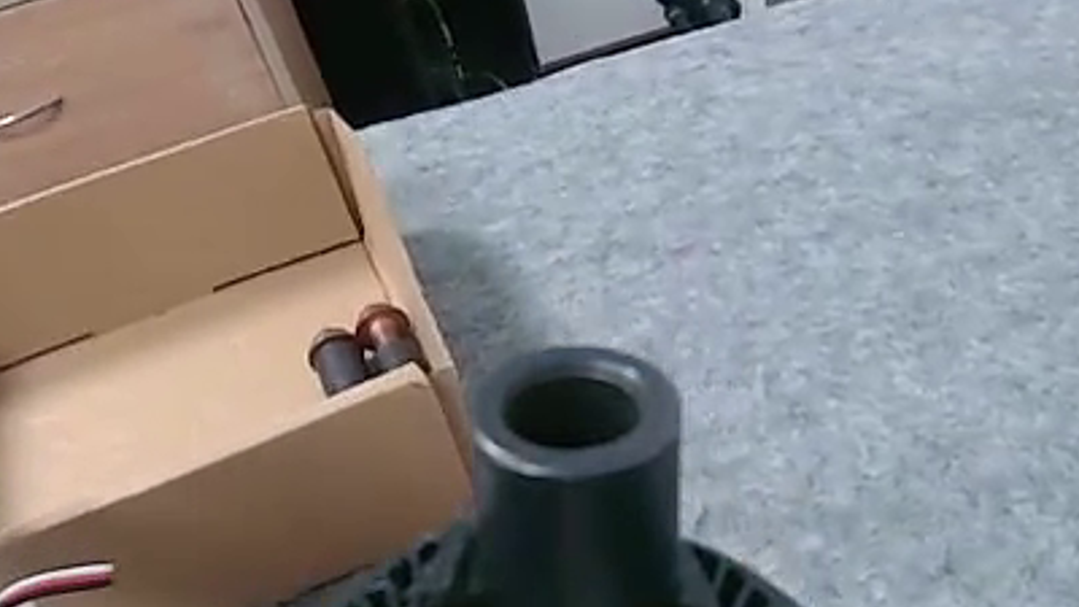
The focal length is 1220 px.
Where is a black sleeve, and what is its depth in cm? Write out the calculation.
Position in the image: (578, 503)
Endpoints: (476, 545), (678, 547)
Span in the image = √((678 - 476)² + (547 - 545)²) = 202 px
Real span ≈ 2.0 cm
Distance from the camera = focal length · real span / span in the image = 1220 · 2.0 / 202 = 12.1 cm
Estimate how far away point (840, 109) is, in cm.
52.9
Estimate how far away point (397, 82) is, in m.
1.595
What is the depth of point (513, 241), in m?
0.505
